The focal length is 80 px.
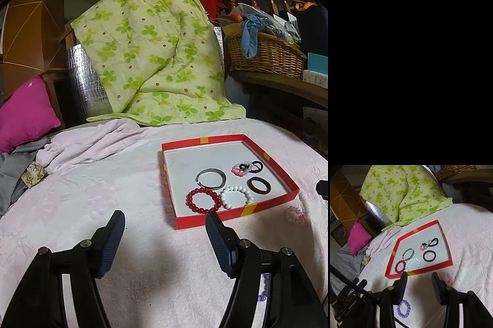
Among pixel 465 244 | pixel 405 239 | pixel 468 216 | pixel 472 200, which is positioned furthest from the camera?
pixel 472 200

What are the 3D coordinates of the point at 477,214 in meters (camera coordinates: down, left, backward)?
(-0.183, -0.340, -0.273)

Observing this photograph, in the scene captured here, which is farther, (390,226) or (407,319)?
(390,226)

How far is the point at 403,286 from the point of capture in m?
0.091

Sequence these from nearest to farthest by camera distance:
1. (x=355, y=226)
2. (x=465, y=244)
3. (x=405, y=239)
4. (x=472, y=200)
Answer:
(x=465, y=244) < (x=405, y=239) < (x=472, y=200) < (x=355, y=226)

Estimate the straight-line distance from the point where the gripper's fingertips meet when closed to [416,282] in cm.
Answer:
12.3

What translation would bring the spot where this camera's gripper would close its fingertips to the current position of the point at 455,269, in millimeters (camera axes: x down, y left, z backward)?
(15, -110, -60)

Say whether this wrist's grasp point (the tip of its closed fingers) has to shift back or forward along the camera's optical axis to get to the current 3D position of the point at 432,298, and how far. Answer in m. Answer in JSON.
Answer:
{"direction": "forward", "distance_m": 0.038}

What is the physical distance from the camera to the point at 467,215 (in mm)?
314

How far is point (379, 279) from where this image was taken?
0.364m

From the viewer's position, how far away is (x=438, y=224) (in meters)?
0.384

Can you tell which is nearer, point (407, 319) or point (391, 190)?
point (407, 319)

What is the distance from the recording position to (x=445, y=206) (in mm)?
532

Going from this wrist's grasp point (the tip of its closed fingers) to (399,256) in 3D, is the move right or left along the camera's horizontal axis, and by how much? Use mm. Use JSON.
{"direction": "left", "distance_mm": 74}

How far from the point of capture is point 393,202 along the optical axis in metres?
0.793

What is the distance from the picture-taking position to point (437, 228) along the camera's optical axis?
0.368 meters

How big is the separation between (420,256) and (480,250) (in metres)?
0.220

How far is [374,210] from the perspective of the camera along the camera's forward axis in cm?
97.9

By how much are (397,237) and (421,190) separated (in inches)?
23.63

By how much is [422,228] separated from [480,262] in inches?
13.31

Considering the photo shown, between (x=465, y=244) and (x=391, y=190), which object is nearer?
(x=465, y=244)

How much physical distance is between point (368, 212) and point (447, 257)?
126.2 cm

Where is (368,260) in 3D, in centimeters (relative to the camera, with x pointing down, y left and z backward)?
(13.4, 46.1, -72.8)

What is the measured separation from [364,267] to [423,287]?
2.365ft

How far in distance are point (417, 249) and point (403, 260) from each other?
0.081 meters

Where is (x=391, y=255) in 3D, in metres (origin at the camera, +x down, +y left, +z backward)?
(0.045, 0.104, -0.387)

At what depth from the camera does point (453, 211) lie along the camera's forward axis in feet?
1.384
